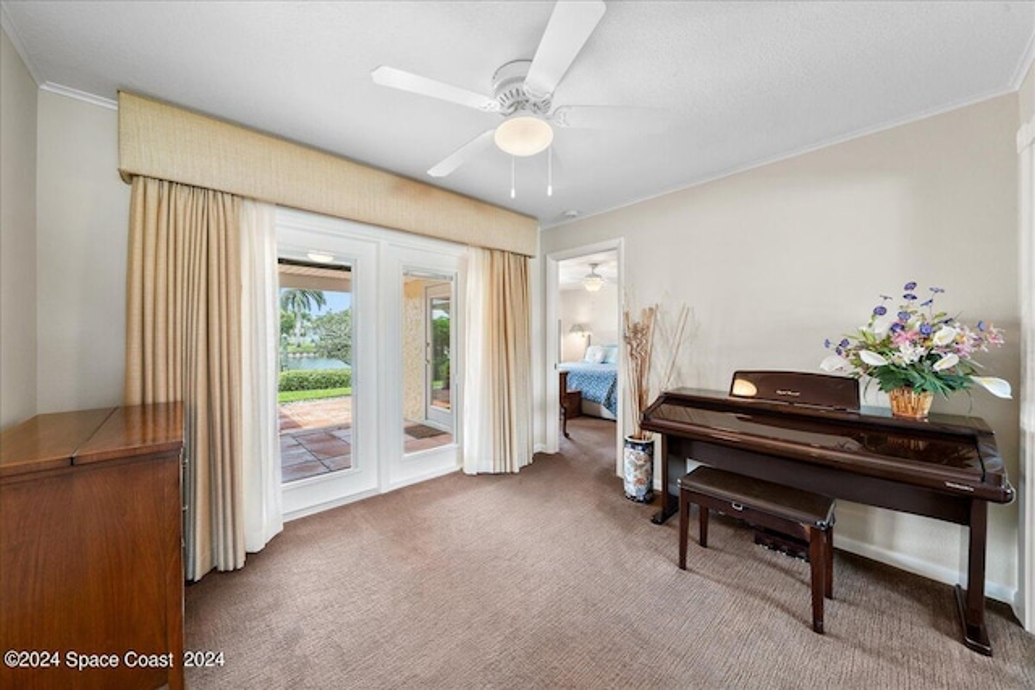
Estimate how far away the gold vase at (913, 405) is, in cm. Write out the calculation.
Opposite edges: (887, 394), (932, 402)
Physical size ≈ 22.4 cm
Apparent size = √((932 - 887)² + (402 - 394)²) = 46 px
Focal length ≈ 380 px
Distance from the camera = focal length · physical size / apparent size = 380 · 22.4 / 46 = 185.0 cm
